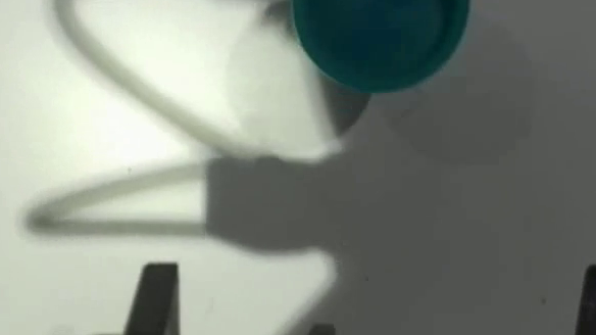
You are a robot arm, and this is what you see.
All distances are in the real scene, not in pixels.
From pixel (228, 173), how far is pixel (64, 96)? About 6.8cm
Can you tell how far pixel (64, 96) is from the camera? About 27.5cm
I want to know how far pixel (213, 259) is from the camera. About 28.8cm
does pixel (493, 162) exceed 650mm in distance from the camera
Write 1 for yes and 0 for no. 0
